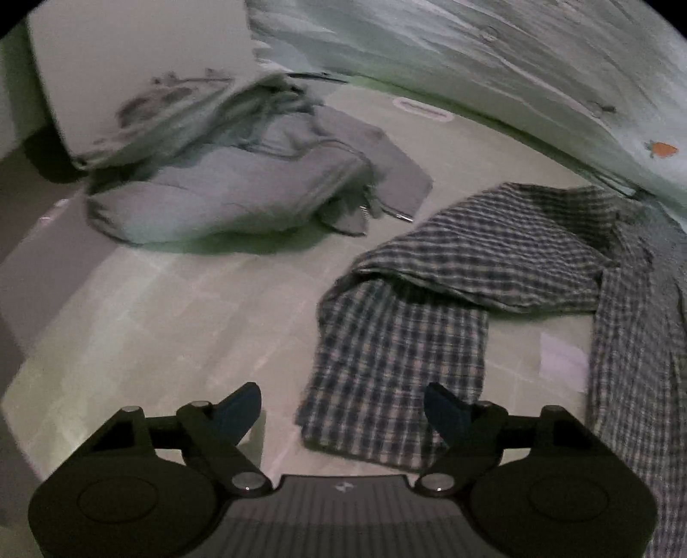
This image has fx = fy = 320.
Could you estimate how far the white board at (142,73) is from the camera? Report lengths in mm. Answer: 281 mm.
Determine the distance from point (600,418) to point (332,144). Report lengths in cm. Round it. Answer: 31 cm.
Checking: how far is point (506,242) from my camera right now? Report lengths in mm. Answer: 256 mm.
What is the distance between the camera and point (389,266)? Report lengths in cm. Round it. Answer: 21 cm.
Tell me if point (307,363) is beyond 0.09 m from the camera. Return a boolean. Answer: True
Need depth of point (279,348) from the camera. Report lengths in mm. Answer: 189 mm.
